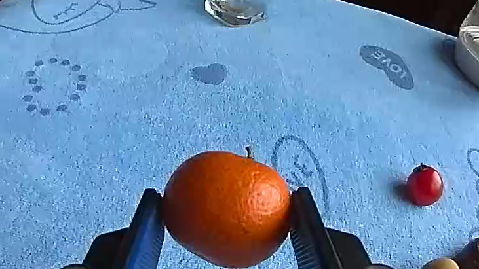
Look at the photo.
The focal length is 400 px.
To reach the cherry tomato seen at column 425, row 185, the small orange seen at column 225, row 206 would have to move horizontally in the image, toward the right.
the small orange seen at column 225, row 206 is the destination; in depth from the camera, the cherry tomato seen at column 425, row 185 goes closer
